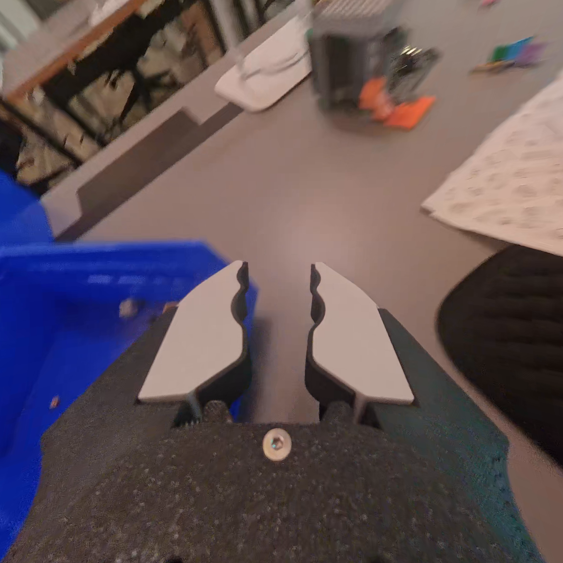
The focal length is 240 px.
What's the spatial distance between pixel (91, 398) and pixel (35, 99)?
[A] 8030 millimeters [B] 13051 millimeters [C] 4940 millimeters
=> C
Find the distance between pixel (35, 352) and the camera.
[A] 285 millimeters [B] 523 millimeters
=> A
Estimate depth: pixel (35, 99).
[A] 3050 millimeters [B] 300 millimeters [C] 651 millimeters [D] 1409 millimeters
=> A
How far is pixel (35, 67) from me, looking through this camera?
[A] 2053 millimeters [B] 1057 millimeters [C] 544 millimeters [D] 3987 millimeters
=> B
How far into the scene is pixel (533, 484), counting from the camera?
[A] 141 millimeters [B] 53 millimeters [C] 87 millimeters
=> A
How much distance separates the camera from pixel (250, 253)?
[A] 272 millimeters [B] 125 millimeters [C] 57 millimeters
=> A
